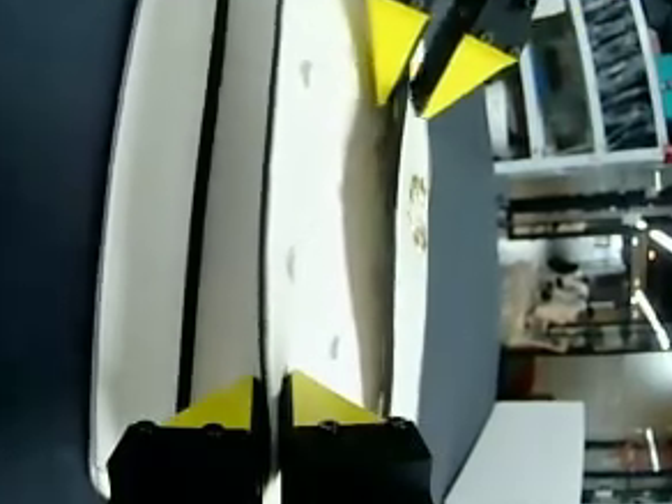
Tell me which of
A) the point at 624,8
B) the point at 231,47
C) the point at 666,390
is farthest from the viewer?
the point at 666,390

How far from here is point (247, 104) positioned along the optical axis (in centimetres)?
11.5

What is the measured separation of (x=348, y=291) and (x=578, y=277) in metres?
4.054

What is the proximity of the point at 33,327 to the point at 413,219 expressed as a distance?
13.4 cm

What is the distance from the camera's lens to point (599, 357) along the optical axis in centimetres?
350.4

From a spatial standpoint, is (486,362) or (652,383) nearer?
(486,362)

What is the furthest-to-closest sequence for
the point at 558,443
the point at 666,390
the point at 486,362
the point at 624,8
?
1. the point at 666,390
2. the point at 624,8
3. the point at 486,362
4. the point at 558,443

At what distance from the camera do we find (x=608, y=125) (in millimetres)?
2165

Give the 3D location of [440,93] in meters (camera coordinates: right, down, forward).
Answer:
(0.039, -0.057, 0.169)

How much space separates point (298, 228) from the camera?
11.7 centimetres

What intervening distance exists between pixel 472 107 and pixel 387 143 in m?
0.458

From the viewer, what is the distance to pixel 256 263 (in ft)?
0.361

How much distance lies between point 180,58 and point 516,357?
13.622 feet

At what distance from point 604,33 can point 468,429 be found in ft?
8.007

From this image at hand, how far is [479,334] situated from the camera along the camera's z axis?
0.582 metres

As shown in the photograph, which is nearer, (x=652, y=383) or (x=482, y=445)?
(x=482, y=445)

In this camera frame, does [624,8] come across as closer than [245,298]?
No

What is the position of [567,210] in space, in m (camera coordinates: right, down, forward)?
(1.380, -0.206, 2.660)

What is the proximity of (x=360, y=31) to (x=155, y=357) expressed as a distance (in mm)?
120

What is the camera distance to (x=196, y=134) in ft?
0.396

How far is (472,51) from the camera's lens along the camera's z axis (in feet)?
0.509

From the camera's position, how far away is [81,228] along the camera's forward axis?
116 mm

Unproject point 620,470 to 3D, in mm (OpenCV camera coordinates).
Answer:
(1575, 1224, 2143)
